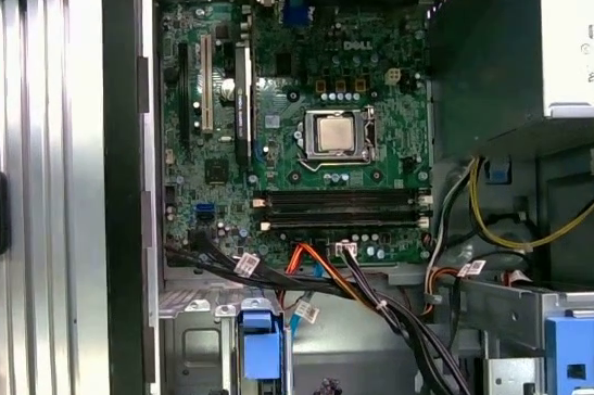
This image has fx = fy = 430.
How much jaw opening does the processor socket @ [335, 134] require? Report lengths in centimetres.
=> About 5.2 centimetres.
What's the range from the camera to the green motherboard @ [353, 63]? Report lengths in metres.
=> The camera is 0.394 metres from the green motherboard @ [353, 63].
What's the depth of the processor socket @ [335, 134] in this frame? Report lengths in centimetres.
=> I'd estimate 38.9 centimetres.
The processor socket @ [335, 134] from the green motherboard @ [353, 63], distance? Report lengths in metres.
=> Roughly 0.069 metres in a straight line.
